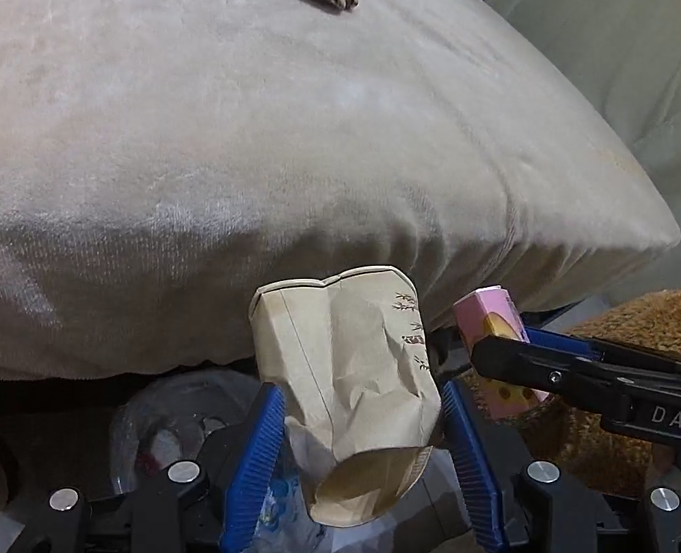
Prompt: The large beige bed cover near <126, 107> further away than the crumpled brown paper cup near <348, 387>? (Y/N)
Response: Y

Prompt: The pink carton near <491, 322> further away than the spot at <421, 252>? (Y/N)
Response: N

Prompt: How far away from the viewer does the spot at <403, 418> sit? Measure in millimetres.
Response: 113mm

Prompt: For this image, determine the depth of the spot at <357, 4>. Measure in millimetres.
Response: 281mm

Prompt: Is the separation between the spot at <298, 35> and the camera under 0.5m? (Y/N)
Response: Y

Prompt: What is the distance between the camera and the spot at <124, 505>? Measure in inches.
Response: 2.8in

